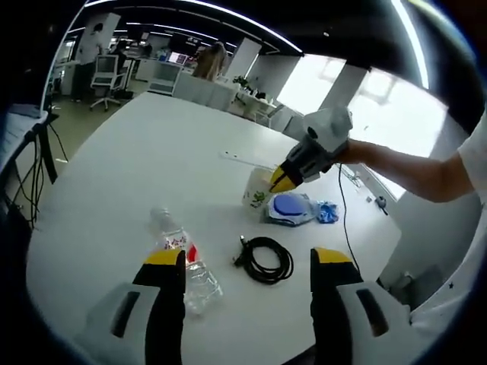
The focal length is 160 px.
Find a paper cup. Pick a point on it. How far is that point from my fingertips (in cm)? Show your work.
Where the fingertips would meet: pixel (244, 242), depth ≈ 12.4 cm
Paper cup: pixel (257, 195), depth ≈ 32.1 cm
Ahead = object depth - fingertip depth = 32.1 - 12.4 = 19.7 cm
Right of the fingertips ≈ 2.2 cm
Down from the fingertips ≈ -2.1 cm
Distance = √(ahead² + right² + down²) = √(19.7² + 2.2² + (-2.1)²) = 19.9 cm
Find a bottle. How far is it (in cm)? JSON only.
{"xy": [203, 289], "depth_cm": 16.7}
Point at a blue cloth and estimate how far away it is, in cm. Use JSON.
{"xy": [327, 216], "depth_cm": 51.9}
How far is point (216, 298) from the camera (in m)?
0.193
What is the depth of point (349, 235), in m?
0.515
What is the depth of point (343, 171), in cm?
143.3
